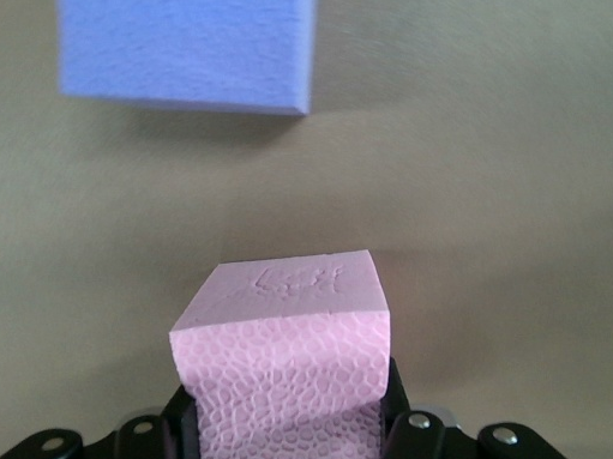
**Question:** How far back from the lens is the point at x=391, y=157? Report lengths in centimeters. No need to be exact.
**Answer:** About 17 cm.

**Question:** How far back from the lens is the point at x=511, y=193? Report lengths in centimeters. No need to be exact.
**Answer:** About 17 cm.

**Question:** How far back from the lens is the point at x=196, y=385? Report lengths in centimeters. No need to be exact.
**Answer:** About 13 cm.

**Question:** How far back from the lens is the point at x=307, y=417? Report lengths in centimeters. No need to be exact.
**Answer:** About 13 cm.

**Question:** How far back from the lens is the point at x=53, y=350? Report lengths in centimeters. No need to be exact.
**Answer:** About 20 cm.

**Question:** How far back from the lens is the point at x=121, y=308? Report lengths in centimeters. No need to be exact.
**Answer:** About 19 cm.

